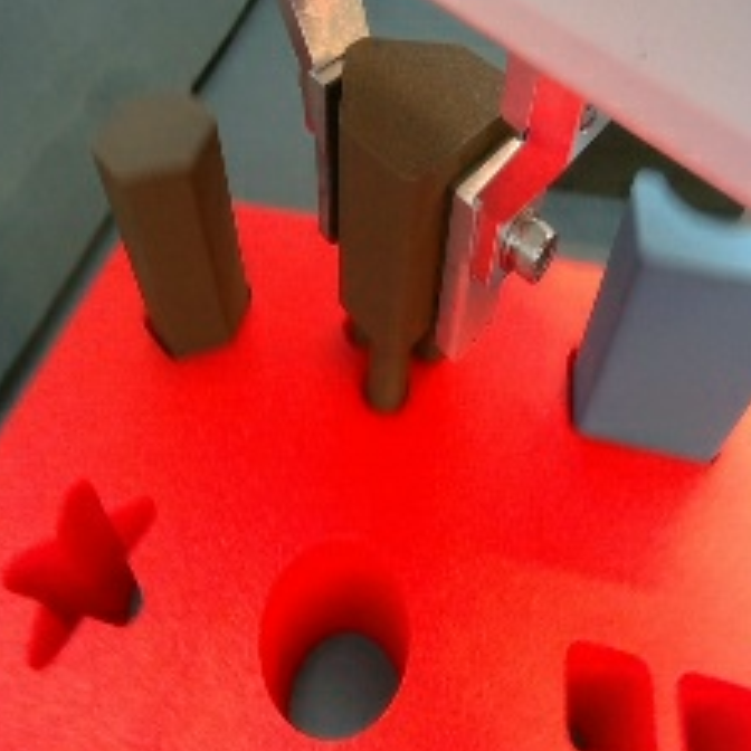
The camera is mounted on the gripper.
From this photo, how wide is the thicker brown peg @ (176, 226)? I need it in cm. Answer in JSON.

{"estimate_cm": 3.1}

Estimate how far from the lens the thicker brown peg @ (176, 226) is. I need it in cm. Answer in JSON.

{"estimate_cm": 14.0}

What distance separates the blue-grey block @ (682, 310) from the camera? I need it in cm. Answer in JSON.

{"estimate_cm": 11.9}

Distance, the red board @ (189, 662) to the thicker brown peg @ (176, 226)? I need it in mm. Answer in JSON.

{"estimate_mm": 82}

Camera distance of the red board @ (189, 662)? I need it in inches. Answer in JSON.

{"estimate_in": 4.7}

